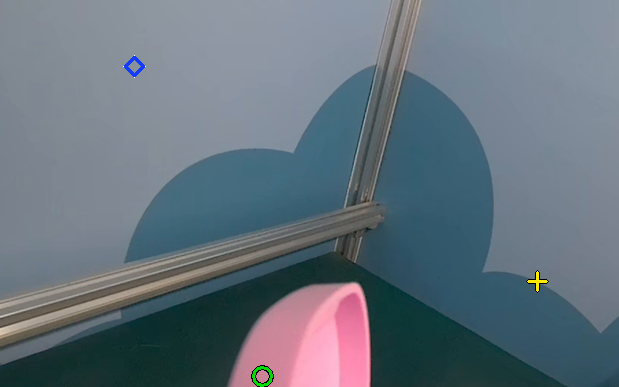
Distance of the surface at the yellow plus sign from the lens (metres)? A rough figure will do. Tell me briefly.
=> About 0.70 m from the camera.
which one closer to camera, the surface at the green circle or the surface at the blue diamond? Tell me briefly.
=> The surface at the green circle, it seems.
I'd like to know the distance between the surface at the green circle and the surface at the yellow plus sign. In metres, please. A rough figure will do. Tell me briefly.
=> They're about 0.73 m apart.
